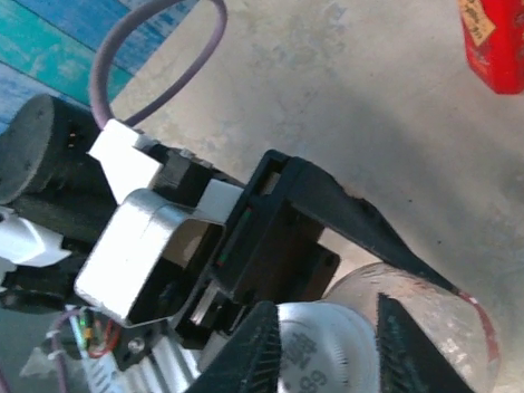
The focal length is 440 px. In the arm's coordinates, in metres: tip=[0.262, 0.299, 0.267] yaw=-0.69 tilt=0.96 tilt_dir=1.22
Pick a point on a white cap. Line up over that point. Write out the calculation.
White cap: at (328, 387)
Spot straight below the gripper: (335, 323)
Gap right in the picture ≈ -0.001 m
Gap up in the picture ≈ -0.013 m
Picture right, in the arm's axes = (cos(yaw), sin(yaw)) = (cos(-0.69), sin(-0.69)) = (0.771, -0.637)
Picture up, in the arm's axes = (-sin(yaw), cos(yaw)) = (0.637, 0.771)
Move = gap right × picture right + gap up × picture up = -0.001 × (0.771, -0.637) + (-0.013) × (0.637, 0.771) = (-0.009, -0.009) m
Target = tip + move = (0.262, 0.299) + (-0.009, -0.009) = (0.253, 0.290) m
Length of the move = √((-0.009)² + (-0.009)²) = 0.013 m
Lined up before moving (within 0.02 m)? 0.013 < 0.02, so yes
